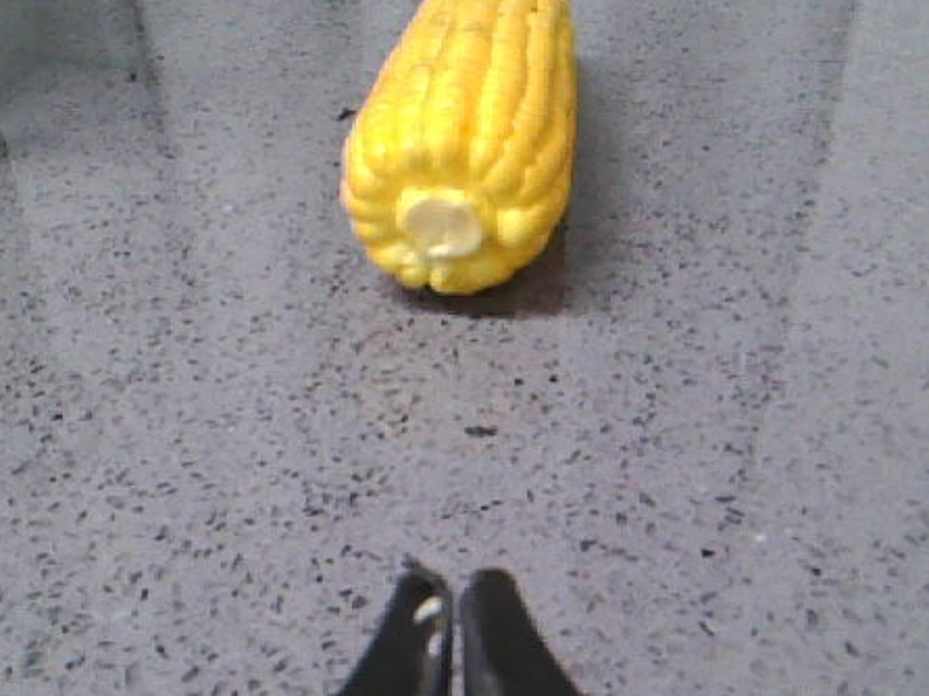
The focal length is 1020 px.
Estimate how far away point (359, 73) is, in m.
0.35
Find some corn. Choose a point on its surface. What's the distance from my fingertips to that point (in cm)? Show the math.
Where the fingertips would meet: pixel (462, 640), depth ≈ 11.7 cm
Corn: pixel (465, 115), depth ≈ 21.5 cm
Forward = object depth − fingertip depth = 21.5 − 11.7 = 9.8 cm
Right of the fingertips ≈ 0.1 cm
Down from the fingertips ≈ -8.4 cm
Total distance = √(forward² + right² + down²) = √(9.8² + 0.1² + (-8.4)²) = 12.9 cm
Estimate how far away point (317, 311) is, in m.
0.24
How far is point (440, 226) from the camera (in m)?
0.22
